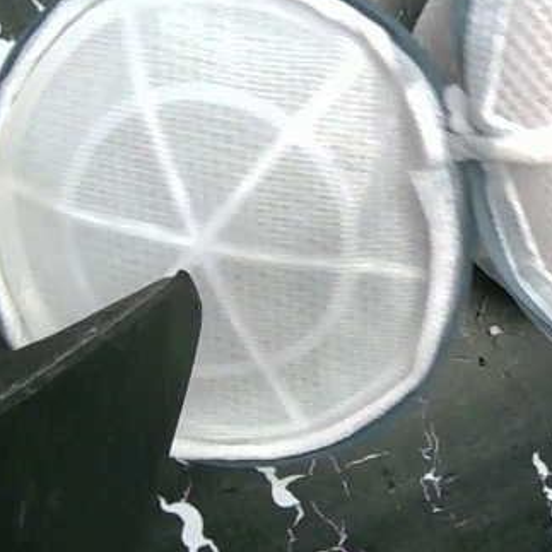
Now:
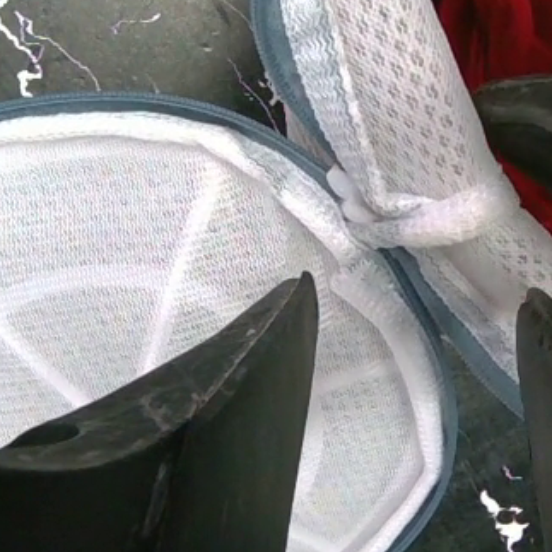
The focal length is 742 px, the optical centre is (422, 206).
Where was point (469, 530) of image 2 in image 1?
[519, 488]
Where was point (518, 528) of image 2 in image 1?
out of view
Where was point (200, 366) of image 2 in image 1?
on the gripper
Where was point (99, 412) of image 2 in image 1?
on the gripper
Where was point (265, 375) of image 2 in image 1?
on the gripper
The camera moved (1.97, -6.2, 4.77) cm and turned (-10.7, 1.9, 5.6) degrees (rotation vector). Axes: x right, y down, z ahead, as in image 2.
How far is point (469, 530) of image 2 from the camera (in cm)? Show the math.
In image 1: (519, 488)
Lens distortion: small
Without the rotation = (519, 488) rotated by (10.7, -1.9, -5.6) degrees = (509, 329)
Shift in y = 329 - 530 = -201 px
Pixels from centre = 329 - 206 = 123 px
Depth = (focal length × move down - pixels from centre × move ahead) / shift = (742 × (-6.2) - 123 × 4.77) / (-201) = (-4600.4 - 586.71) / (-201) = -5187.11 / (-201) = 25.8 cm
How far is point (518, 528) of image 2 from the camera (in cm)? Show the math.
In image 1: out of view, so can't triangulate
Depth by eye ≈ 26.5 cm
